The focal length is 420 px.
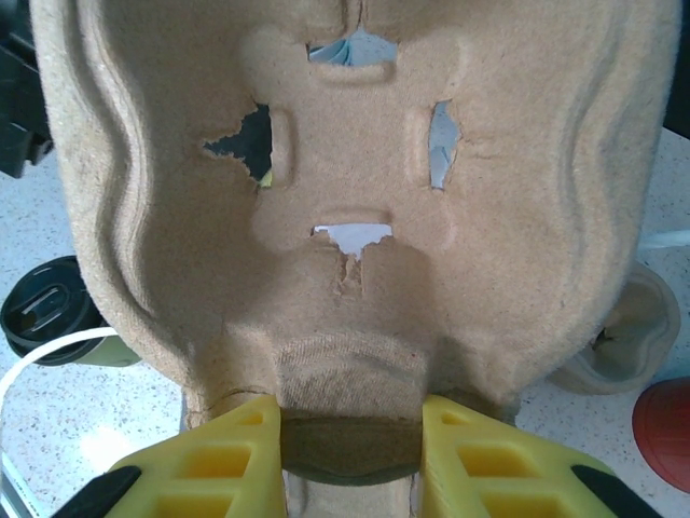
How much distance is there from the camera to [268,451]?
68mm

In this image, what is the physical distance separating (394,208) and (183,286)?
0.056 m

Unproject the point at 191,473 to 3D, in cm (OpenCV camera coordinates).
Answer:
(-2.5, 3.4, 6.8)

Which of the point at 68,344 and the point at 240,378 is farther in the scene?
the point at 68,344

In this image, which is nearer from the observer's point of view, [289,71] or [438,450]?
[438,450]

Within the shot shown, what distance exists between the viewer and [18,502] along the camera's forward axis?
382mm

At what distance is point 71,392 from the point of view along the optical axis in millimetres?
416

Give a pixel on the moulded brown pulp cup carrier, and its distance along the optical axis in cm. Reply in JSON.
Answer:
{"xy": [356, 194], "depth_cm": 11.2}

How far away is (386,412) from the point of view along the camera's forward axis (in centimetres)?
8.5

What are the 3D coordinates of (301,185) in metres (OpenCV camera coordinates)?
(-0.012, -0.020, 0.110)

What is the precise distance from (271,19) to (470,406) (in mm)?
93

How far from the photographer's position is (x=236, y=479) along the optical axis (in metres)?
0.060

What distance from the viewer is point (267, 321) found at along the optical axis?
0.091 m

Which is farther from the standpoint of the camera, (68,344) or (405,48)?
(68,344)

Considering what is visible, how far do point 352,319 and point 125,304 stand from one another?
0.044 m

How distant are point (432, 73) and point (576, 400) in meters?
0.366

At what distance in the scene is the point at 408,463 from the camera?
3.40 inches

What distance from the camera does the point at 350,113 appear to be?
105 mm
